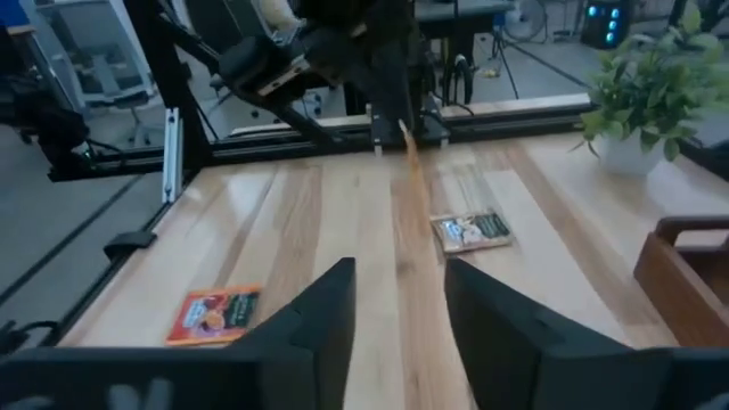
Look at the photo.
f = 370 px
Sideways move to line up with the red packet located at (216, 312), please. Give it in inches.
left 5.9 inches
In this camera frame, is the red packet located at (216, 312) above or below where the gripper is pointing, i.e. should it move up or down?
down
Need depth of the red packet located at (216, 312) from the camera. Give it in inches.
approx. 13.7 inches
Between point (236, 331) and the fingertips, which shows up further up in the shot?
the fingertips
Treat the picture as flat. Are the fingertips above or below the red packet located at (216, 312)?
above
